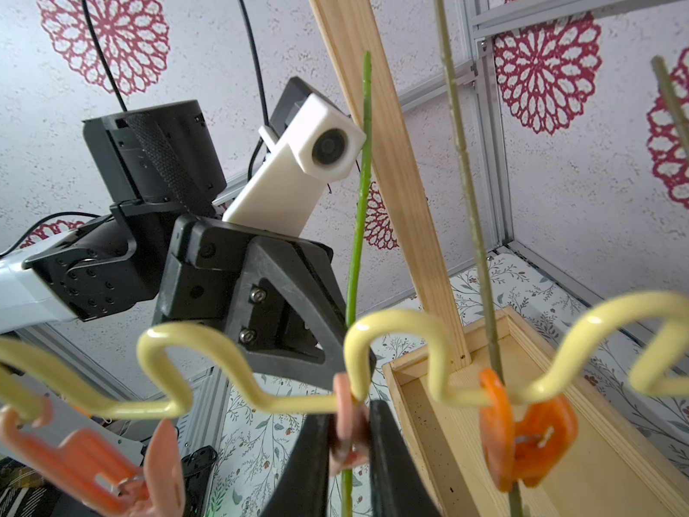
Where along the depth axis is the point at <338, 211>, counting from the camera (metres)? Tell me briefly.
In this image, the depth of the point at <338, 211> is roughly 0.633 metres.
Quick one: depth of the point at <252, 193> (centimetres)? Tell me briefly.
The point at <252, 193> lies at roughly 15.4 centimetres from the camera.
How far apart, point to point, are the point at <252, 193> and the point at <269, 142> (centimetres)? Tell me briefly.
The Euclidean distance from the point at <252, 193> to the point at <269, 142> measures 2.8 centimetres.
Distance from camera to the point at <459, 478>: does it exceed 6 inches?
yes
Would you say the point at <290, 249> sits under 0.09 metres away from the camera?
no
